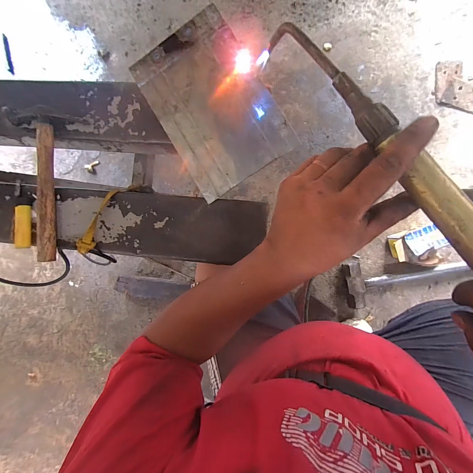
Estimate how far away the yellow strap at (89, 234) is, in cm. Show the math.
Edge pixels: (131, 185), (79, 252)
True span ≈ 13.4 cm
Span in the image = √((131 − 79)² + (252 − 185)²) = 85 px
Focal length ≈ 250 px
Distance = focal length × true span / span in the image = 250 × 13.4 / 85 = 39.4 cm
